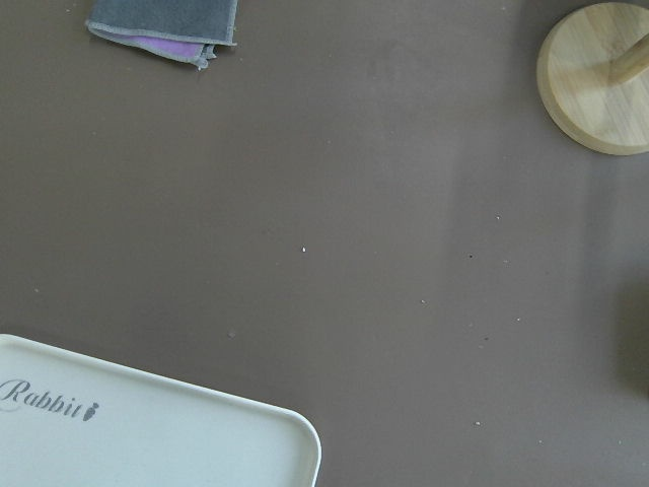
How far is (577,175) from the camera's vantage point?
43.5 cm

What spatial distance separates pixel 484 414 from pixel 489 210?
179 millimetres

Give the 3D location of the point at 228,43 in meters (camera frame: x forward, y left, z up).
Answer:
(0.436, 0.090, 0.185)

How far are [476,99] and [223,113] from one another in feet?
0.778

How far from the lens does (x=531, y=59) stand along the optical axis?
450 millimetres

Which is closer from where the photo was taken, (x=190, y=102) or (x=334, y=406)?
(x=334, y=406)

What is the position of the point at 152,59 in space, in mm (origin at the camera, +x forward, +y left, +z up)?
(440, 163, 172)

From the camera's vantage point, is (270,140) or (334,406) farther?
(270,140)

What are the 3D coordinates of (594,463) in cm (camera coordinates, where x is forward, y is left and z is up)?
(39.8, -22.9, -18.9)

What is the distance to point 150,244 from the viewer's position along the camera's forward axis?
415 millimetres

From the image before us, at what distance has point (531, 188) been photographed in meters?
0.432

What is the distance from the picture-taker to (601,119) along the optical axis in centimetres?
43.1

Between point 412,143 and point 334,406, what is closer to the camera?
point 334,406

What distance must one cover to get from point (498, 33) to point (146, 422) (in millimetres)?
478

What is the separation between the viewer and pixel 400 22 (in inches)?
17.81

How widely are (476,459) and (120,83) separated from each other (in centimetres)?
46.1

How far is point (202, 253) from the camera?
415 millimetres

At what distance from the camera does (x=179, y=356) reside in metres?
0.402

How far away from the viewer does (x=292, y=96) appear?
0.438 meters

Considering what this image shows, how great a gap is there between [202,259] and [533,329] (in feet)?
0.980

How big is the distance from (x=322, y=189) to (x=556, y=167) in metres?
0.218
